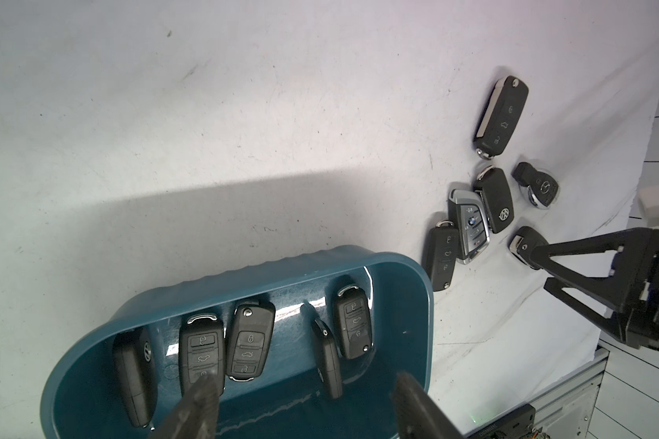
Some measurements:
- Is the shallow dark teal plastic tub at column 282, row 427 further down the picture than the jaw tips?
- Yes.
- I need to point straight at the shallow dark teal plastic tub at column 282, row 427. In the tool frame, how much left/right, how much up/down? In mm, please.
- It's 13 mm to the left and 157 mm down in the gripper's frame.
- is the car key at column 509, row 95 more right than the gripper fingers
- yes
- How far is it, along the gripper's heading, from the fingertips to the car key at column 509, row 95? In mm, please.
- Approximately 202 mm.
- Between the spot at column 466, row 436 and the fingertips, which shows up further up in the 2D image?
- The fingertips are further up in the 2D image.
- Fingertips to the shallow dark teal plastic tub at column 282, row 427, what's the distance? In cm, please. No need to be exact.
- Around 17 cm, I'd say.
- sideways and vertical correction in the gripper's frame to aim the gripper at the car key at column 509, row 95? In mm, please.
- In gripper coordinates, pointing the fingers straight at the car key at column 509, row 95 calls for a shift of 190 mm to the right and 86 mm up.
